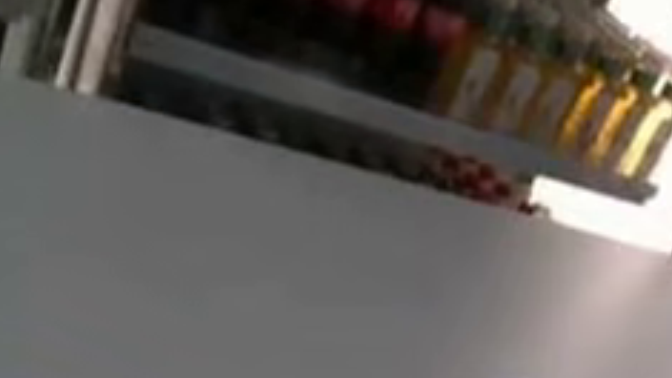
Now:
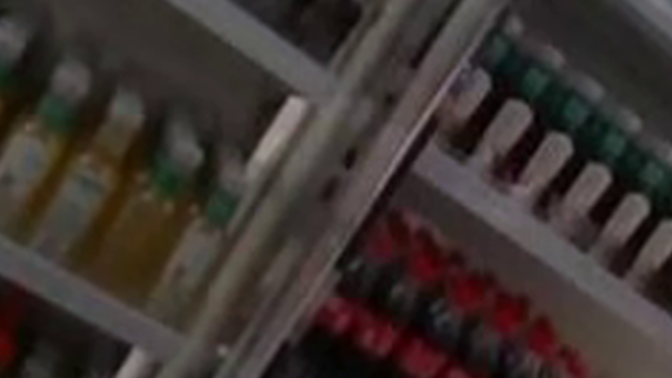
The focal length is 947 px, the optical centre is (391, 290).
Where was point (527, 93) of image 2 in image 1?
out of view
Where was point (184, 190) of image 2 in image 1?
out of view
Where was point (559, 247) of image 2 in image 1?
out of view
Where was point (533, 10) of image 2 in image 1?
out of view
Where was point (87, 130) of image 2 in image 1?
out of view
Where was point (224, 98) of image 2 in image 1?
out of view
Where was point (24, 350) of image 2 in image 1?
out of view
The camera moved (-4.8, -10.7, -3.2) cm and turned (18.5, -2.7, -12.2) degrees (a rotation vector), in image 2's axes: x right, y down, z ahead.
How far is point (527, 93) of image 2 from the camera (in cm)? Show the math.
Match in image 1: out of view, so can't triangulate
Depth ≈ 122.2 cm
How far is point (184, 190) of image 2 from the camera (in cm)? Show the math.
Match in image 1: out of view, so can't triangulate
Depth ≈ 110.6 cm
